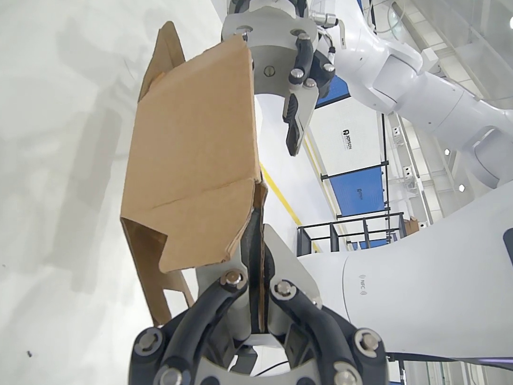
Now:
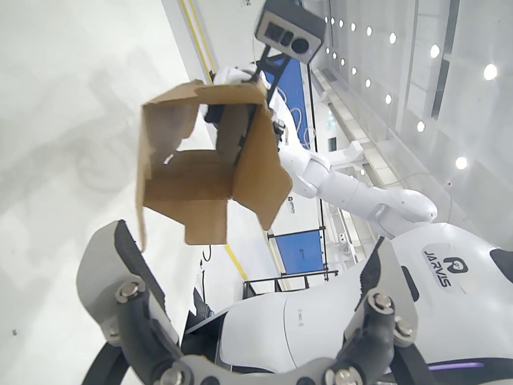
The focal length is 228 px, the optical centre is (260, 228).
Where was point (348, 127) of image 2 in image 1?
[418, 31]
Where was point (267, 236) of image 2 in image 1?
[320, 177]
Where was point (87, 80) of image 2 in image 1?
[57, 19]
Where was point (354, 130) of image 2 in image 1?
[426, 35]
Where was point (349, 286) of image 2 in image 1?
[429, 249]
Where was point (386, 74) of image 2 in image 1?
out of view
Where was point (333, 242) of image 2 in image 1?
[397, 177]
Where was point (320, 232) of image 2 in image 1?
[382, 168]
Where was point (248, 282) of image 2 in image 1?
[302, 228]
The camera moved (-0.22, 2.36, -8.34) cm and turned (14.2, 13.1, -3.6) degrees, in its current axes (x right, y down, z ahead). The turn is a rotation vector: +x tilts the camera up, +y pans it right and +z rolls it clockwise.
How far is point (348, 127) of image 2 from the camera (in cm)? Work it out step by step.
Match in image 1: (418, 31)
Lens distortion: too large to triangulate
Estimated depth ≈ 590.0 cm
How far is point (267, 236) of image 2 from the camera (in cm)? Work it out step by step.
Match in image 1: (320, 177)
Lens distortion: small
With the camera's turn undone = (320, 177) rotated by (-14.2, -13.1, 3.6) degrees = (267, 237)
Shift in y = 237 − 236 = 1 px, too small to triangulate
Estimated depth ≈ 421.3 cm
